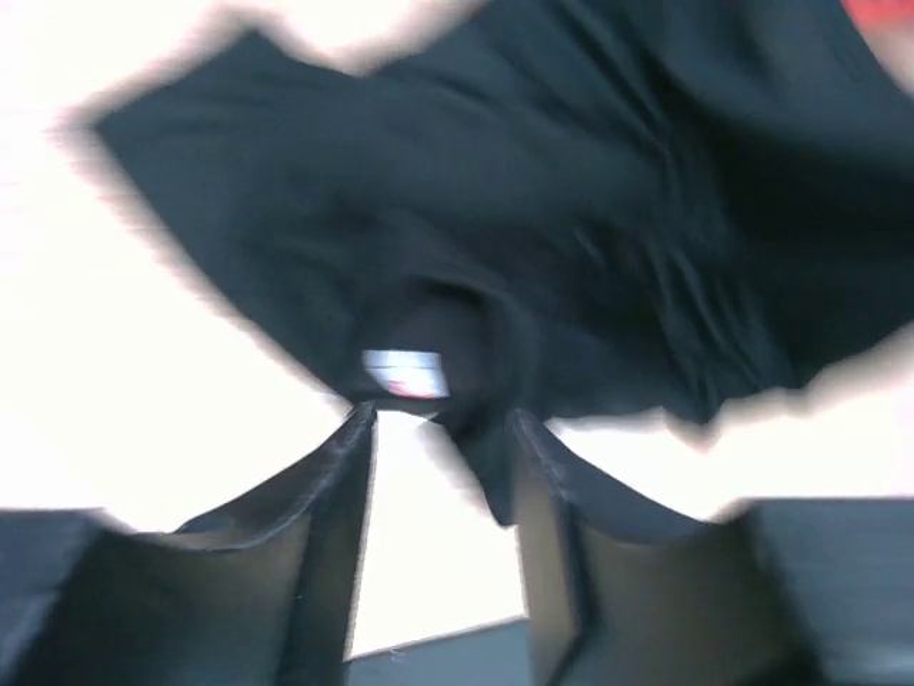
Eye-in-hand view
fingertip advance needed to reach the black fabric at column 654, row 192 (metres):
0.271
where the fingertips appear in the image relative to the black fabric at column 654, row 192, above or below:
below
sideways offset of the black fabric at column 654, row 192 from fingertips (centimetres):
15.2 to the right
